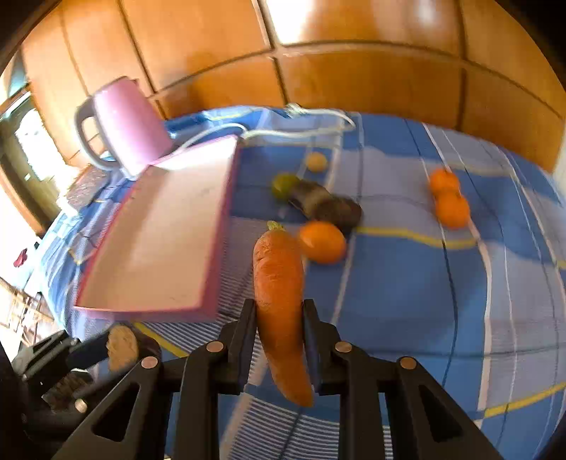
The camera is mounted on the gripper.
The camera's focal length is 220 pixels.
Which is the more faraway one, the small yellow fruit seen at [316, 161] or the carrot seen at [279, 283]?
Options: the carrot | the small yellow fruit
the small yellow fruit
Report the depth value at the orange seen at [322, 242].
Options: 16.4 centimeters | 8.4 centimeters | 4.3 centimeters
16.4 centimeters
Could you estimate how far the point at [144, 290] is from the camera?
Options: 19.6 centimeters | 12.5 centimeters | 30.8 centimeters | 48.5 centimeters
19.6 centimeters
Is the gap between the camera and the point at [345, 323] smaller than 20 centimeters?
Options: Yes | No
Yes
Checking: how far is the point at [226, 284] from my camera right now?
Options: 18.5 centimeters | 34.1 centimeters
18.5 centimeters
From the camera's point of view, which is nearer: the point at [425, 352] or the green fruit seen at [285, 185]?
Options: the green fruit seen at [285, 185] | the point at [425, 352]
the point at [425, 352]
